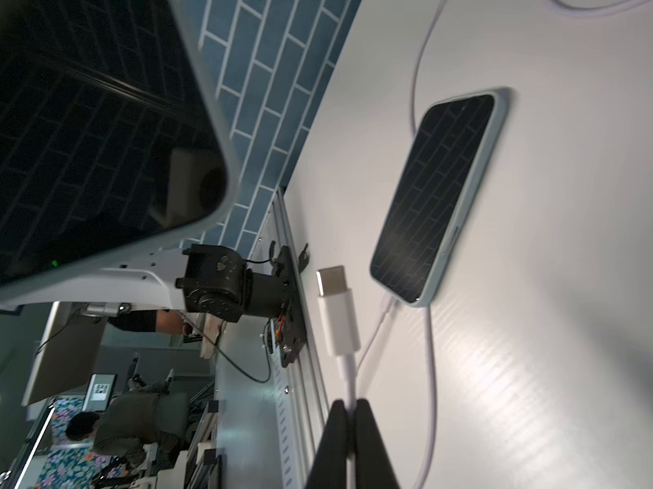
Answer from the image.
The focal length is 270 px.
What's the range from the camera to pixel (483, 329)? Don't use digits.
Sixteen centimetres.
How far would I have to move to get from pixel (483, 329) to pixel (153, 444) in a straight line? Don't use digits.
Two hundred twenty-four centimetres.
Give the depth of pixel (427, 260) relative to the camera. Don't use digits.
Twenty centimetres.
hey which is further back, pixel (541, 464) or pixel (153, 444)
Pixel (153, 444).
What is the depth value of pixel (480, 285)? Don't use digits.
Seventeen centimetres.
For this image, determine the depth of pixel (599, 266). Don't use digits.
Twelve centimetres.
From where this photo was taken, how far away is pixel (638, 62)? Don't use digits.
Twelve centimetres.
